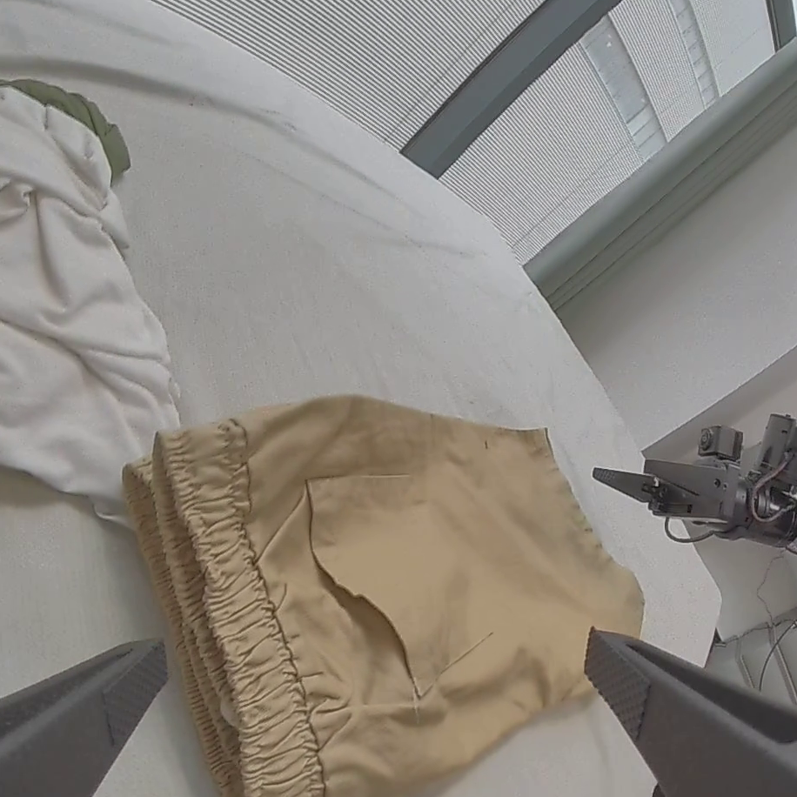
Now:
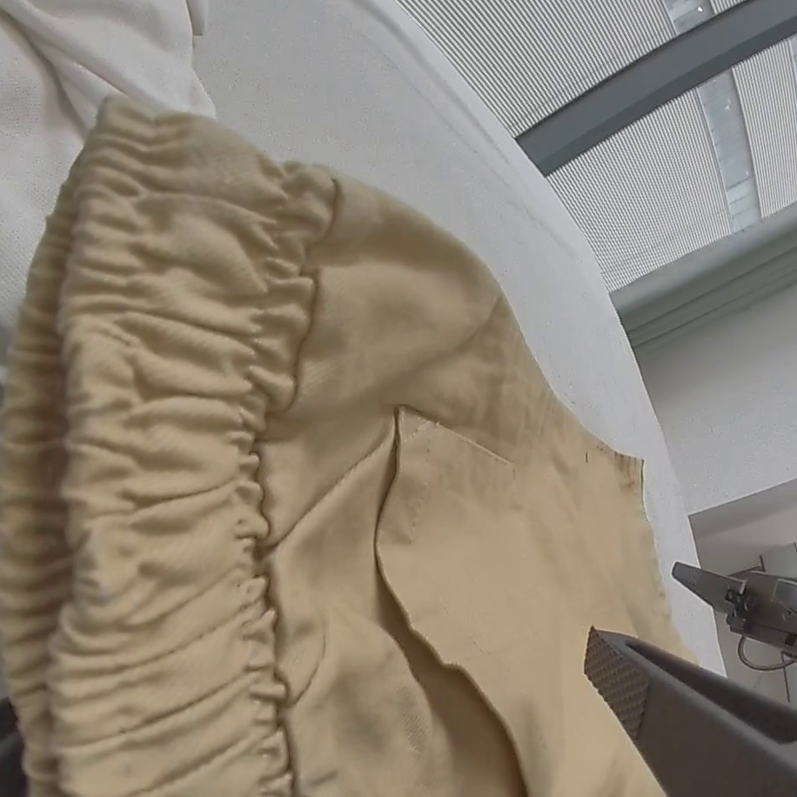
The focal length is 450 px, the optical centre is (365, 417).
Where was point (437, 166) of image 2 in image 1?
[321, 250]
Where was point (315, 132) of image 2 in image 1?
[222, 284]
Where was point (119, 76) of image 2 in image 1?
[113, 346]
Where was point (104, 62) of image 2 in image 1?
[103, 342]
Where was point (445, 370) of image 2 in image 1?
[329, 451]
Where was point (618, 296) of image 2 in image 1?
[539, 260]
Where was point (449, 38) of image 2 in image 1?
[320, 76]
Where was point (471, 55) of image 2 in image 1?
[343, 85]
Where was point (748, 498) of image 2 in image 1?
[704, 414]
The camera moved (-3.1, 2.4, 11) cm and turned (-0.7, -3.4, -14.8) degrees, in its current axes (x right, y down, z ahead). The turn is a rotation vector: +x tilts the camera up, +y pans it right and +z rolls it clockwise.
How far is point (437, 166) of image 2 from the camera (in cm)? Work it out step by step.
Same point in image 1: (321, 250)
Lens distortion: too large to triangulate
Estimated depth ~ 33.3 cm
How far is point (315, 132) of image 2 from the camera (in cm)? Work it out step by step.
Same point in image 1: (222, 284)
Lens distortion: too large to triangulate
Estimated depth ~ 20.6 cm
